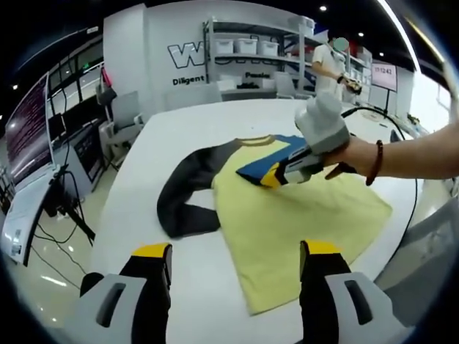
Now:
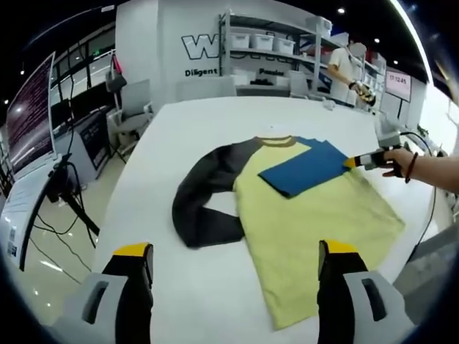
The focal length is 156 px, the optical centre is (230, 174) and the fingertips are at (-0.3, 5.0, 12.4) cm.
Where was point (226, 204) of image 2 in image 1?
[205, 200]
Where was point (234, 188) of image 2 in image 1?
[213, 185]
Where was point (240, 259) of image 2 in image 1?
[217, 248]
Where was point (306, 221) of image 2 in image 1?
[284, 211]
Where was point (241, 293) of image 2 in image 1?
[219, 279]
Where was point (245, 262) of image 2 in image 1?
[222, 250]
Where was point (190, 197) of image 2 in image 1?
[172, 195]
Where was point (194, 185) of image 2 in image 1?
[177, 185]
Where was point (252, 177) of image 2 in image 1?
[230, 175]
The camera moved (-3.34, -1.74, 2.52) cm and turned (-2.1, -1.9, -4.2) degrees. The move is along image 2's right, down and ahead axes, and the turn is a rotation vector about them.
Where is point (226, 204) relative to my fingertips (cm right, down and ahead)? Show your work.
In image 1: (205, 200)
Lens distortion: small
Without the rotation = (205, 200) rotated by (2.1, 1.9, 4.2) degrees = (209, 192)
Disparity in x = 209 - 226 = -17 px
Pixels from centre = 209 - 230 = -21 px
Depth = (focal length * move right - pixels from centre * move ahead) / disparity = (156 * (-3.34) - (-21) * 2.52) / (-17) = (-521.04 - (-52.92)) / (-17) = -468.12 / (-17) = 27.5 cm
Right of the camera = (x - centre x) * depth / focal length = (226 - 230) * 27.5 / 156 = -0.7 cm
Down from the camera = (y - centre y) * depth / focal length = (204 - 174) * 27.5 / 156 = 5.3 cm
Offset = (right, down, depth) - fingertips = (-0.7, 5.3, 27.5) - (-0.3, 5.0, 12.4) = (-0.4, 0.3, 15.1) cm
Between the fingers? no
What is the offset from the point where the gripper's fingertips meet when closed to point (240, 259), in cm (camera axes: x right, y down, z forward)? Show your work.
In image 1: (217, 248)
Lens distortion: too large to triangulate
Estimated depth ~ 19.1 cm
Right of the camera ~ 1.4 cm
Down from the camera ~ 11.6 cm
Offset = (right, down, depth) - fingertips = (1.4, 11.6, 19.1) - (-0.3, 5.0, 12.4) = (1.7, 6.6, 6.7) cm
Between the fingers? no
